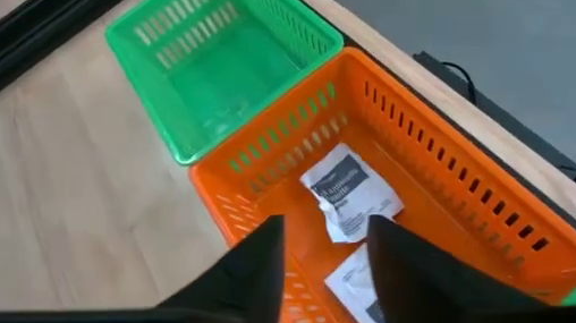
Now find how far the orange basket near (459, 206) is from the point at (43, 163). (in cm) 32.4 centimeters
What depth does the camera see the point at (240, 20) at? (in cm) 31.1 centimeters
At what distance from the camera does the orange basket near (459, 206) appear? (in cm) 18.7 centimeters
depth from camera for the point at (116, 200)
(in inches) 10.9 inches
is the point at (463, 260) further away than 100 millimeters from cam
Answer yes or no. yes
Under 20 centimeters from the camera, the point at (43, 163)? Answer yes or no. no
